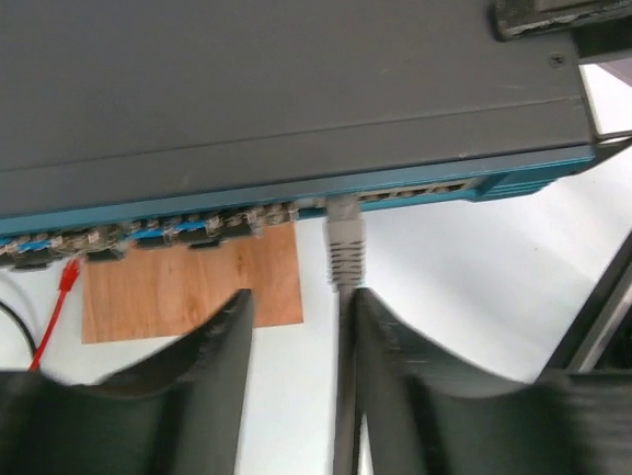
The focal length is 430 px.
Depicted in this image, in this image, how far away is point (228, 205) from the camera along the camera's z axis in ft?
0.464

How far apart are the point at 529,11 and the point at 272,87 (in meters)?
0.088

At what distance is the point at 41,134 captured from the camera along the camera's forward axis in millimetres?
140

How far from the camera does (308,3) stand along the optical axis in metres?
0.150

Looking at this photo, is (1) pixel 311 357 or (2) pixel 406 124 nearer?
(2) pixel 406 124

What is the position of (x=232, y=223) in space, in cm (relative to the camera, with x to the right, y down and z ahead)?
(-2.9, -0.5, 14.7)

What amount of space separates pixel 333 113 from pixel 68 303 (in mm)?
405

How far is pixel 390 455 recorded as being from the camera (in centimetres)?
8.2

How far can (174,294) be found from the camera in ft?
1.406

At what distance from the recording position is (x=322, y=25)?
0.486 feet

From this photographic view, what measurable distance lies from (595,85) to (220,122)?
518 millimetres

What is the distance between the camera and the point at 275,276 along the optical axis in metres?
0.437

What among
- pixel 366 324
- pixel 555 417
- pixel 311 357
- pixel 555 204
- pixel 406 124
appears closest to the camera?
pixel 555 417

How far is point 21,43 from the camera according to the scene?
14.7 cm

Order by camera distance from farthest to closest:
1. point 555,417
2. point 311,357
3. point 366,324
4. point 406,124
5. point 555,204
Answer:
point 555,204
point 311,357
point 406,124
point 366,324
point 555,417

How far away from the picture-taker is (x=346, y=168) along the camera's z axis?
138 millimetres

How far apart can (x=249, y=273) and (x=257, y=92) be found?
0.309 metres

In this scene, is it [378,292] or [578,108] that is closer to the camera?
[578,108]

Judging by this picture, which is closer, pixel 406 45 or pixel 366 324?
pixel 366 324

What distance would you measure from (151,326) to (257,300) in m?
0.109

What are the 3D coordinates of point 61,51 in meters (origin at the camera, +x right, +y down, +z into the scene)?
(-0.088, -0.064, 0.147)

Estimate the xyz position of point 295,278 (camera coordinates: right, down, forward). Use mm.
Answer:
(-22, 42, 438)

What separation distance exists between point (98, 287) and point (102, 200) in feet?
1.099
